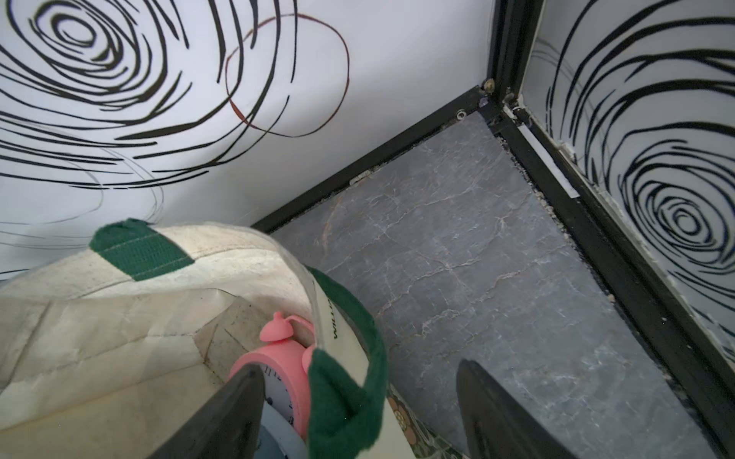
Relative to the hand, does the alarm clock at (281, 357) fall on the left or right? Left
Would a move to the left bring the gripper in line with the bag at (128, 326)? Yes
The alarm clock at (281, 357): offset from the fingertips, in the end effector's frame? 8.0 centimetres left / 13.7 centimetres down / 11.5 centimetres forward
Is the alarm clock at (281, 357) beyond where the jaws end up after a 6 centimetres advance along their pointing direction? Yes
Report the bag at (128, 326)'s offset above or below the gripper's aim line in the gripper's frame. 9.8 centimetres down
